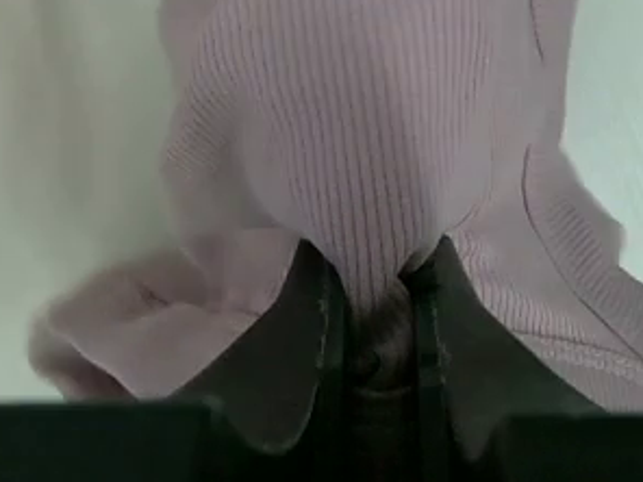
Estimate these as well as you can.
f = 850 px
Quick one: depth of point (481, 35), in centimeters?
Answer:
13.3 cm.
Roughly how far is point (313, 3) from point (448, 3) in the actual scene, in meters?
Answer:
0.022 m.
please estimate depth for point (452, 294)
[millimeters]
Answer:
114 mm.
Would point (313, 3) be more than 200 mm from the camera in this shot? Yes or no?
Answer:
No.
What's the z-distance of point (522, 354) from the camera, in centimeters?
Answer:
9.3 cm.
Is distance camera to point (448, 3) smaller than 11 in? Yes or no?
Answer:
Yes.
